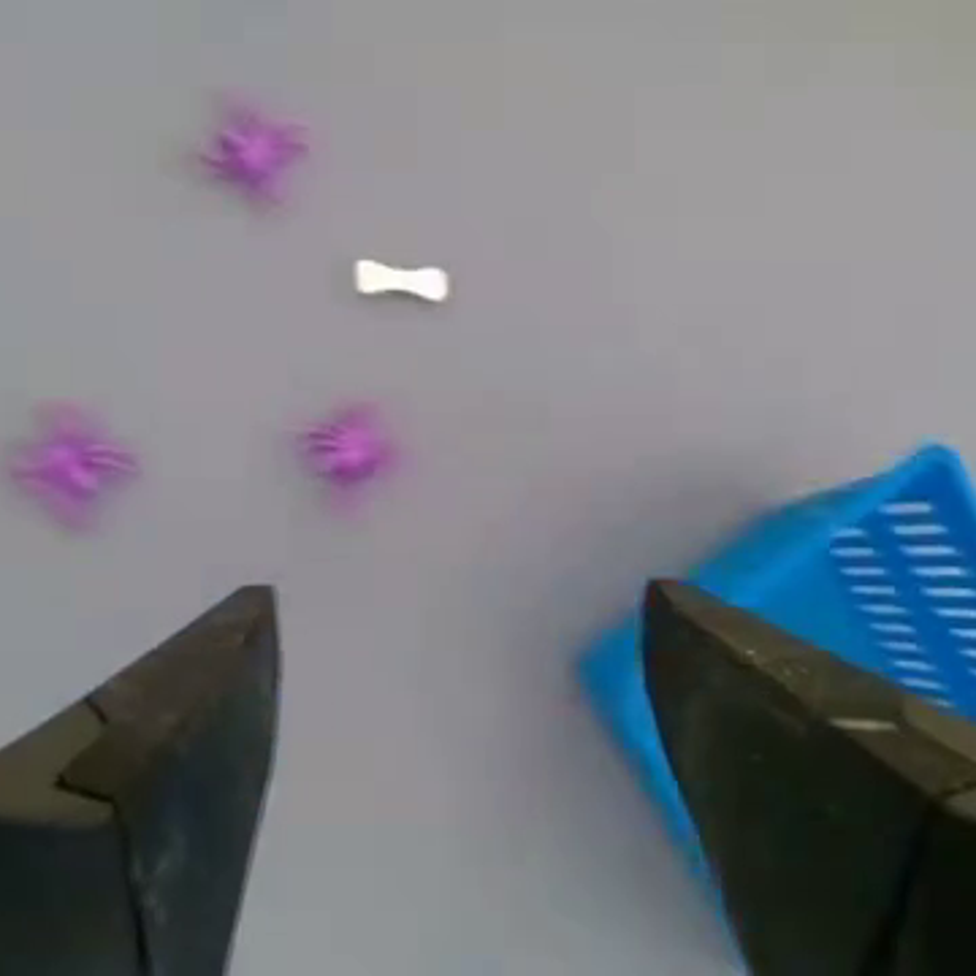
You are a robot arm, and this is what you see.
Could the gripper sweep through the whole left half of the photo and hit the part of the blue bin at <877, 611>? no
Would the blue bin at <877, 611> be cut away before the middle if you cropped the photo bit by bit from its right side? yes
